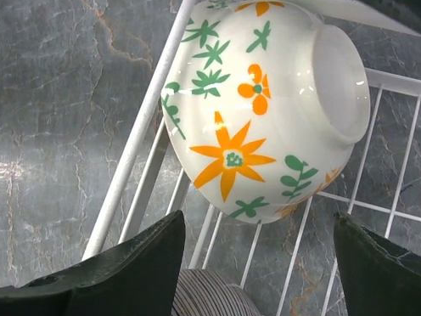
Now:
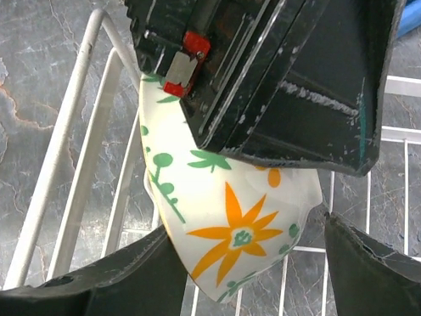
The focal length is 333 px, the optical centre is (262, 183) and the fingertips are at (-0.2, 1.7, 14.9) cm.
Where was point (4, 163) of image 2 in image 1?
[98, 88]
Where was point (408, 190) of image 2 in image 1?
out of view
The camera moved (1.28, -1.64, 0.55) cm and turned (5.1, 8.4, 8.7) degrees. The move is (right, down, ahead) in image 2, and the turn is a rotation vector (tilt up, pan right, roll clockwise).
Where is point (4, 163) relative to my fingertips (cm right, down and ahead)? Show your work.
In image 1: (98, 88)
Lens distortion: small
Corrected for the turn = (98, 88) rotated by (-5.1, -8.4, -8.7) degrees = (25, 143)
Shift in x = 25 - 4 = 21 px
Pixels from centre = 25 - 262 = -237 px
Depth = (focal length * move right - pixels from centre * move ahead) / shift = (333 * 1.28 - (-237) * 0.55) / 21 = (426.24 - (-130.35)) / 21 = 556.59 / 21 = 26.5 cm
Right of the camera: about -20.8 cm
Down from the camera: about -1.6 cm
From the fingertips = (right, down, depth) - fingertips = (-20.8, -1.6, 26.5) - (-0.2, 1.7, 14.9) = (-20.6, -3.3, 11.6) cm
Between the fingers? no
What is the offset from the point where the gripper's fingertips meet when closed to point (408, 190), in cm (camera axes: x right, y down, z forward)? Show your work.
In image 1: out of view, so can't triangulate
Depth by eye: about 27.4 cm
Right of the camera: about 12.2 cm
Down from the camera: about 0.6 cm
From the fingertips = (right, down, depth) - fingertips = (12.2, 0.6, 27.4) - (-0.2, 1.7, 14.9) = (12.4, -1.1, 12.5) cm
Between the fingers? no
